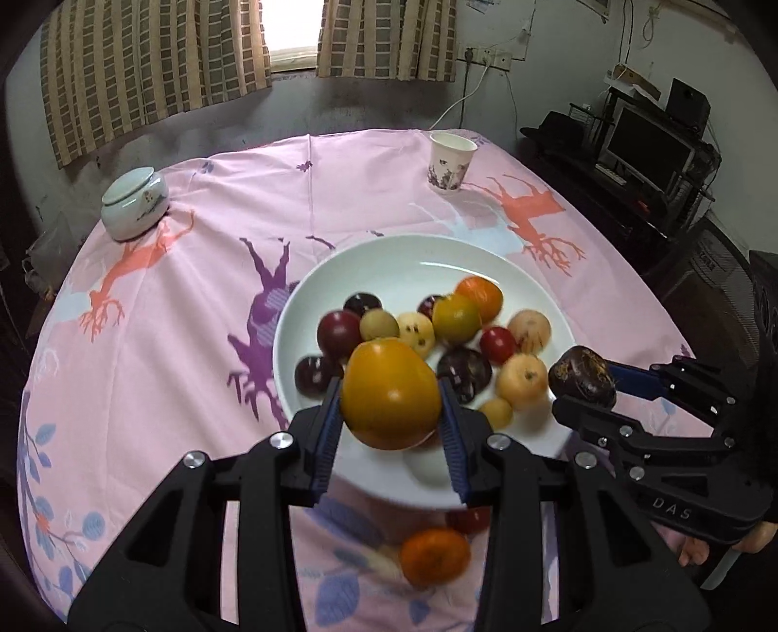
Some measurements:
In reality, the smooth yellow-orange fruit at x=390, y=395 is 3.4 cm wide.
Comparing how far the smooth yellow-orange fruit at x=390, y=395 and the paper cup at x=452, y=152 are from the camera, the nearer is the smooth yellow-orange fruit.
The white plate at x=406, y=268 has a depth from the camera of 30.1 cm.
